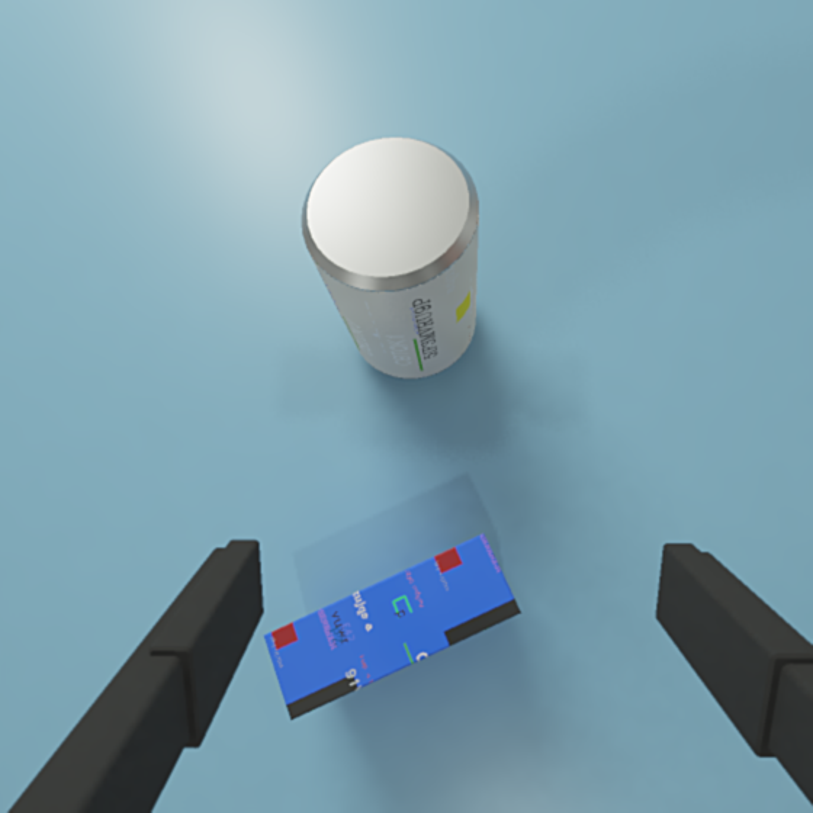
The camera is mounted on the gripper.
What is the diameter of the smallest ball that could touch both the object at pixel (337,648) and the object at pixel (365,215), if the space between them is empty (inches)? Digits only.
4
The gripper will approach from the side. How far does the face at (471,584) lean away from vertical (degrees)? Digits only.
90
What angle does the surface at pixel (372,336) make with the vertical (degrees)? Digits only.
0
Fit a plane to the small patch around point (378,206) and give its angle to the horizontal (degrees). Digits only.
0
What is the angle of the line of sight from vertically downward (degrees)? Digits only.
18
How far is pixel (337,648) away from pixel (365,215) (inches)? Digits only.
7
